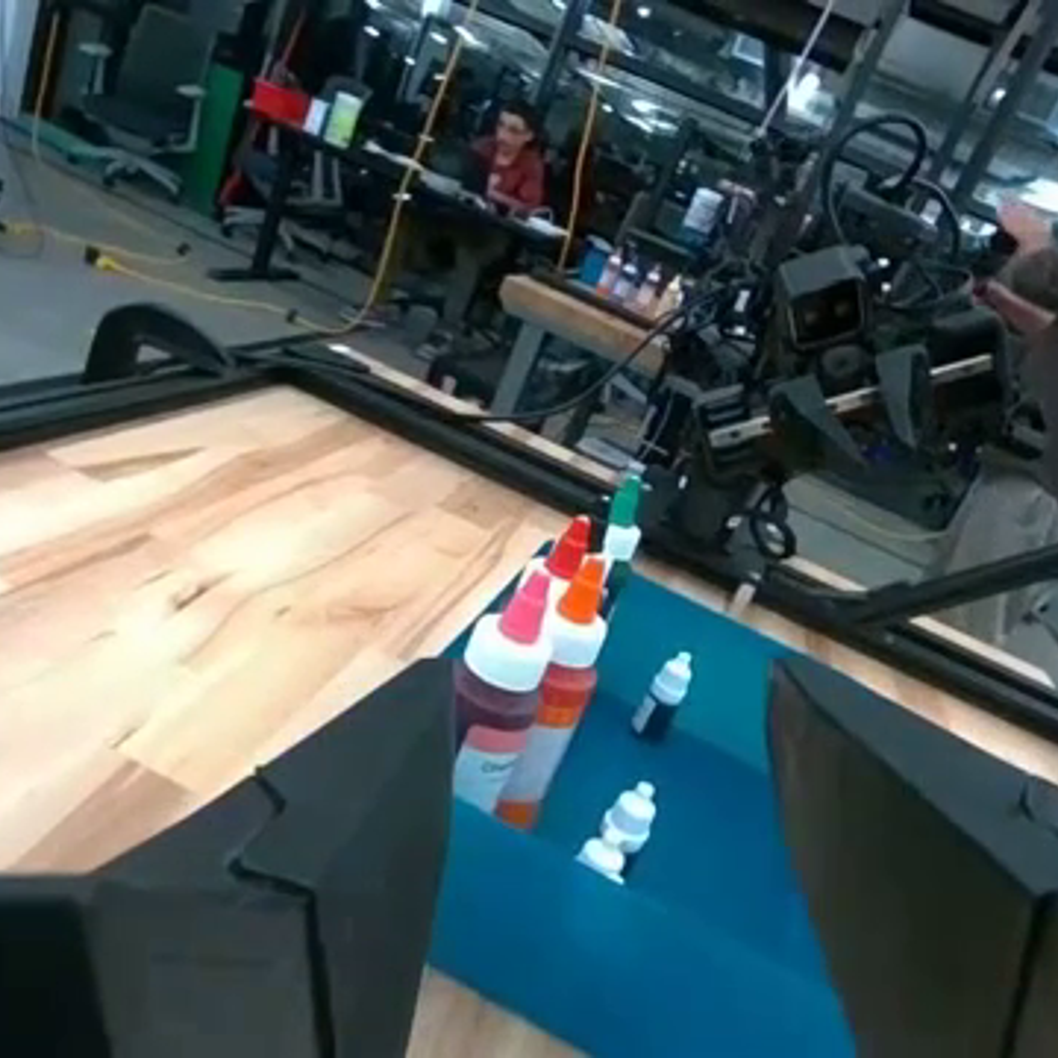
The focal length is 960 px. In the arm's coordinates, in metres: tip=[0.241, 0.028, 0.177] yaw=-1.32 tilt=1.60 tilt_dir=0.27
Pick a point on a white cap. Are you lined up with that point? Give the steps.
White cap: pixel (674, 680)
Spot straight below the gripper: below the picture
Offset right in the picture ≈ 0.118 m
Offset up in the picture ≈ 0.338 m
Picture right, in the arm's axes = (cos(yaw), sin(yaw)) = (cos(-1.32), sin(-1.32)) = (0.248, -0.969)
Picture up, in the arm's axes = (-sin(yaw), cos(yaw)) = (0.969, 0.248)
Move = offset right × picture right + offset up × picture up = 0.118 × (0.248, -0.969) + 0.338 × (0.969, 0.248) = (0.357, -0.031) m
New position = tip + move = (0.241, 0.028) + (0.357, -0.031) = (0.598, -0.003) m
Length of the move = √(0.357² + (-0.031)²) = 0.358 m
Lined up (within 0.02 m)? 0.358 ≥ 0.02, so no
